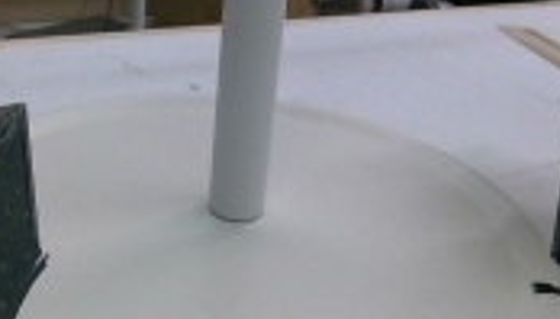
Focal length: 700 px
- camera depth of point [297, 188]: 26.1 cm
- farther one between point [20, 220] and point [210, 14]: point [210, 14]
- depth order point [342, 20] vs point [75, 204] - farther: point [342, 20]
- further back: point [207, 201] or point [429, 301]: point [207, 201]
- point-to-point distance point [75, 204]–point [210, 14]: 237.3 cm
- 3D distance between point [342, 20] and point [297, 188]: 29.4 cm
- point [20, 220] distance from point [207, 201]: 15.1 cm
